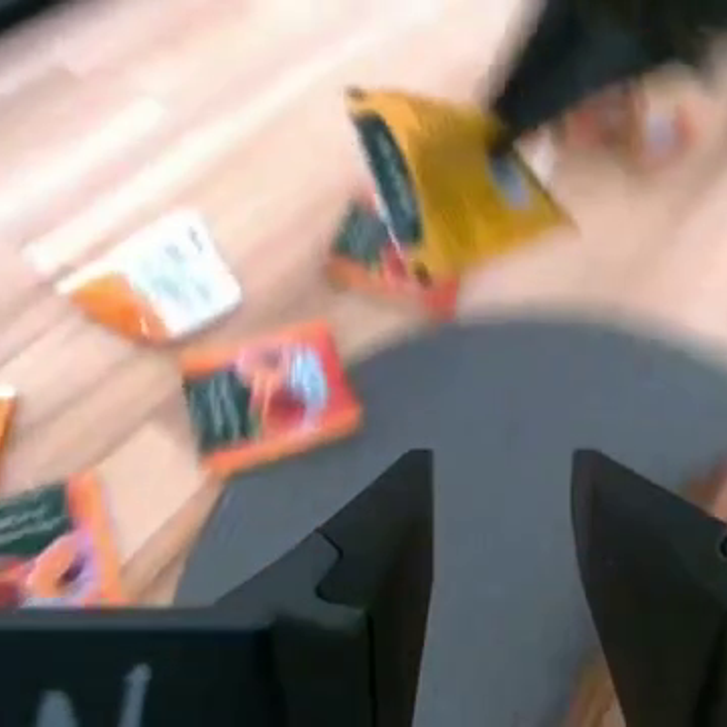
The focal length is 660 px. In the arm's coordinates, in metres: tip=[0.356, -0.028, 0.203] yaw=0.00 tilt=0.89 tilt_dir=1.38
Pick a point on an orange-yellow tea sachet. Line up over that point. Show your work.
Orange-yellow tea sachet: at (29, 558)
Where the gripper would land: (365, 643)
Gap right in the image ~ -0.144 m
Gap up in the image ~ 0.030 m
Image right, in the arm's axes = (cos(yaw), sin(yaw)) = (cos(0.00), sin(0.00)) = (1.000, 0.000)
Image up, in the arm's axes = (-sin(yaw), cos(yaw)) = (0.000, 1.000)
Move = gap right * image right + gap up * image up = -0.144 * (1.000, 0.000) + 0.030 * (0.000, 1.000) = (-0.144, 0.030) m
New position = tip + move = (0.356, -0.028) + (-0.144, 0.030) = (0.212, 0.002) m
Length of the move = sqrt((-0.144)**2 + 0.030**2) = 0.147 m
Lined up to begin with (within 0.02 m)? 0.147 >= 0.02, so no
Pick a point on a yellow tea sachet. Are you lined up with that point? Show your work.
Yellow tea sachet: at (469, 204)
Where the gripper would land: (365, 643)
Gap right in the image ~ 0.008 m
Gap up in the image ~ 0.110 m
Image right, in the arm's axes = (cos(yaw), sin(yaw)) = (cos(0.00), sin(0.00)) = (1.000, 0.000)
Image up, in the arm's axes = (-sin(yaw), cos(yaw)) = (0.000, 1.000)
Move = gap right * image right + gap up * image up = 0.008 * (1.000, 0.000) + 0.110 * (0.000, 1.000) = (0.008, 0.110) m
New position = tip + move = (0.356, -0.028) + (0.008, 0.110) = (0.364, 0.082) m
Length of the move = sqrt(0.008**2 + 0.110**2) = 0.110 m
Lined up (within 0.02 m)? 0.110 >= 0.02, so no
